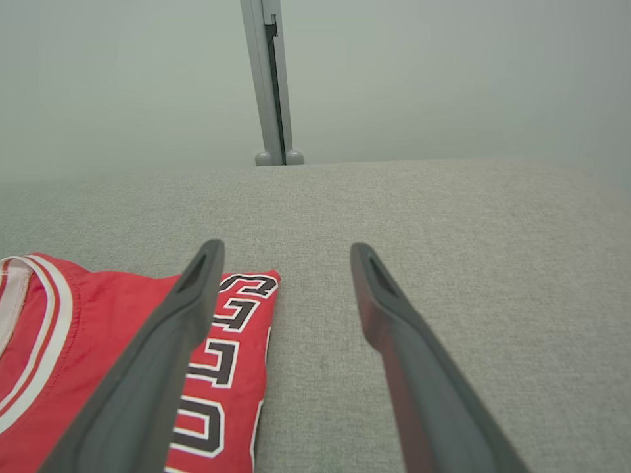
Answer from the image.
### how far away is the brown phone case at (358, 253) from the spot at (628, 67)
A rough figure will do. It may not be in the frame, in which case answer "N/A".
N/A

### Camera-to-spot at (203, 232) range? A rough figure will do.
307 millimetres

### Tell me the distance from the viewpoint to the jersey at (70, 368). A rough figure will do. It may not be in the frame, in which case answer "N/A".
183 millimetres

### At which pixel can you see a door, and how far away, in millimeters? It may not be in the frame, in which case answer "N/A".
N/A

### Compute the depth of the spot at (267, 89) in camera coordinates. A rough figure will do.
619 millimetres

